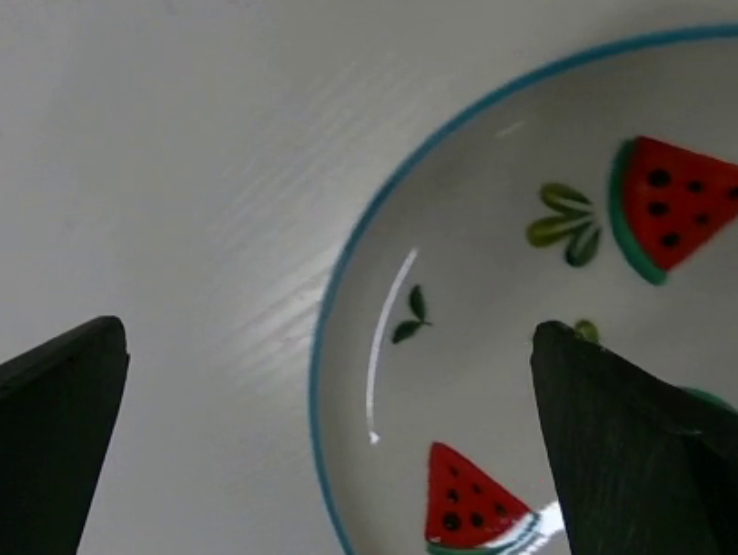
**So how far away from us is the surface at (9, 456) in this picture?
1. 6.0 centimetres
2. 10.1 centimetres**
2

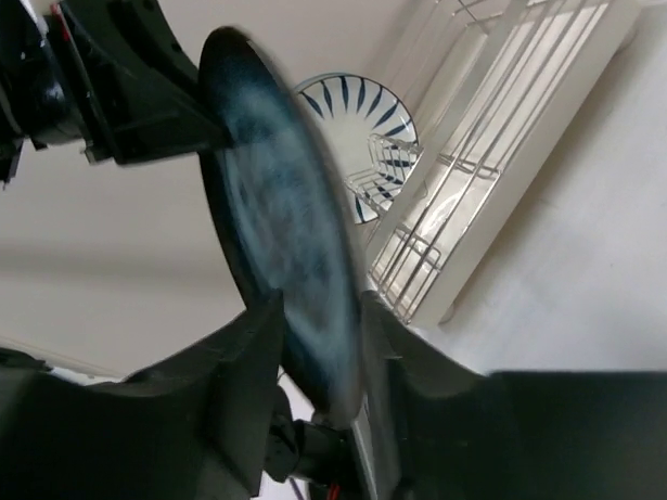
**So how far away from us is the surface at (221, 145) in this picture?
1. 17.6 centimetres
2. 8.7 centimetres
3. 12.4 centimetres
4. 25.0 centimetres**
4

